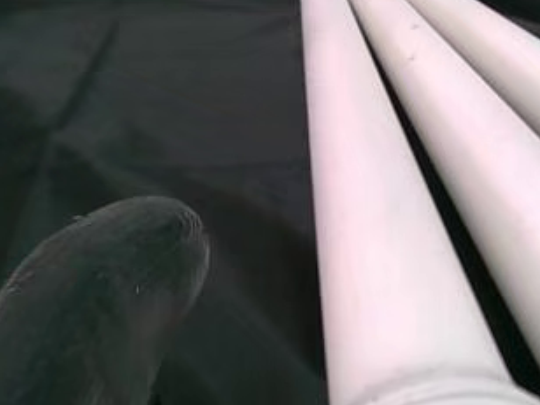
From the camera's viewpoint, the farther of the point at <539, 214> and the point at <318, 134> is the point at <318, 134>.
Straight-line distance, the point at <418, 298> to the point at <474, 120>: 9.5 cm.
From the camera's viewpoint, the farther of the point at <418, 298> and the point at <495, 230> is the point at <495, 230>.
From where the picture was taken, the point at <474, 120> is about 22.5 cm away.
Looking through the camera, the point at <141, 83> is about 36.7 cm away.
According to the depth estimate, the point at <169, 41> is 40.9 cm from the camera.
